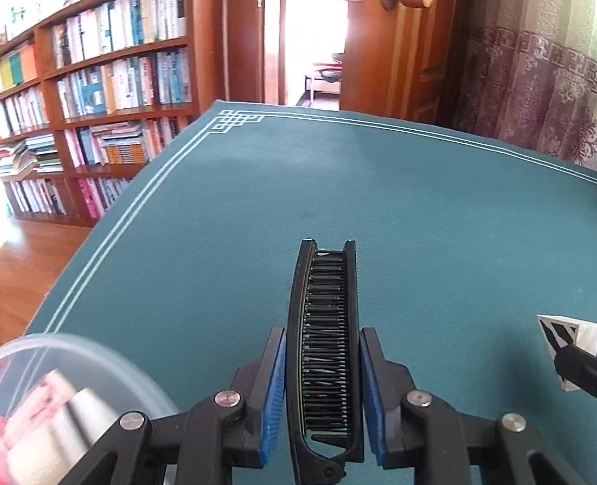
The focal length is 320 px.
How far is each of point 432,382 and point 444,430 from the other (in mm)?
121

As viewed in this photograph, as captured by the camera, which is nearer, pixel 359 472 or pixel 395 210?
pixel 359 472

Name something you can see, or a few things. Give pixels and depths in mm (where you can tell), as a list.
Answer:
- black folding comb (325, 348): 109 mm
- teal-covered bench (458, 234): 263 mm
- clear round container (36, 353)

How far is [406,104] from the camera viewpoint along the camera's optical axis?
0.651 metres

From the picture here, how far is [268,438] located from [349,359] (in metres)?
0.044

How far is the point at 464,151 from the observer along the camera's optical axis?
0.390m

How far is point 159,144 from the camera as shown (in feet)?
3.788

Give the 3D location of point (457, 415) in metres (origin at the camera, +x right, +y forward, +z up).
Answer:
(0.039, 0.065, -0.043)

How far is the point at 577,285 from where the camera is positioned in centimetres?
21.2

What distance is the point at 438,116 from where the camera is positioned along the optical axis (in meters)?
0.854

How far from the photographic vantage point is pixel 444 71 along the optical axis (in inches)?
29.25

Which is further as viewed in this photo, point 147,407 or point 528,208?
point 528,208

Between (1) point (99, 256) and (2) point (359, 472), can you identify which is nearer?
(2) point (359, 472)

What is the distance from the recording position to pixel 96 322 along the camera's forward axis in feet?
0.642

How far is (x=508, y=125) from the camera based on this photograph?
0.515m

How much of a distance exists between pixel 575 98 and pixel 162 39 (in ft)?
3.902

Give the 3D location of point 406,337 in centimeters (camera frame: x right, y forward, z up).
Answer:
(6.9, 19.0, -6.0)

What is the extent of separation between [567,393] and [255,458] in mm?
218
